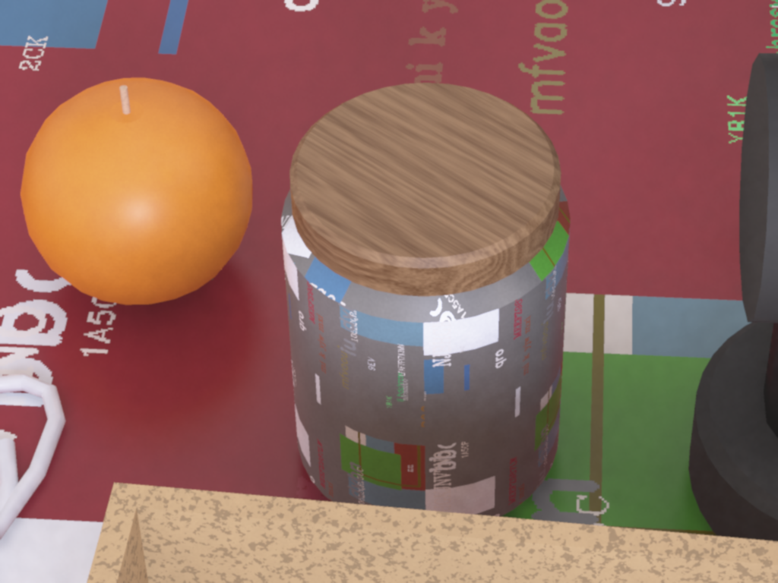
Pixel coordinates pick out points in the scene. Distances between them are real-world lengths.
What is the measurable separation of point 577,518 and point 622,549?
15.9 cm

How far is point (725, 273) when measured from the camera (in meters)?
0.773

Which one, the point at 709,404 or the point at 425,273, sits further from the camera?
the point at 709,404

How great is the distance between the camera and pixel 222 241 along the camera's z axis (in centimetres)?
73.8

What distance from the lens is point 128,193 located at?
2.355 ft

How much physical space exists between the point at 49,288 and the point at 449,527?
269 millimetres

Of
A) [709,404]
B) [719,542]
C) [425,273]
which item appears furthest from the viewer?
[709,404]

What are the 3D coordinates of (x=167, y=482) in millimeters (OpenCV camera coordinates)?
(-70, 61, 714)

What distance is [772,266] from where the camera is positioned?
0.591 metres

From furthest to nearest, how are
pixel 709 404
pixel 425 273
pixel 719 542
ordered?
pixel 709 404
pixel 425 273
pixel 719 542

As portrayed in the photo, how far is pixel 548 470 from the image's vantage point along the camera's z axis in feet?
2.314

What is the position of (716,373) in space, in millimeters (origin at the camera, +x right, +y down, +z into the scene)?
(101, 25, 694)

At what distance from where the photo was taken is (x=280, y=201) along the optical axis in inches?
31.59

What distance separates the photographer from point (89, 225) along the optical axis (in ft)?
2.366

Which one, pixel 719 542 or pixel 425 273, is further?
pixel 425 273

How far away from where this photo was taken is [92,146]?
0.722m

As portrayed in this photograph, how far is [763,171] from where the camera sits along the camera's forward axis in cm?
59.7

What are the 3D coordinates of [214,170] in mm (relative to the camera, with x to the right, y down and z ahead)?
(-56, -39, 730)

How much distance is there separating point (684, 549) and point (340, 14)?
385 mm

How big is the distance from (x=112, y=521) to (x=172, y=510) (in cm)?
1.5

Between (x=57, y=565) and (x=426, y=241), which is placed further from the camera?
(x=57, y=565)

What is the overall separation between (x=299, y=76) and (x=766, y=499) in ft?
0.909

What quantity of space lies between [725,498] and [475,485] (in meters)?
0.075
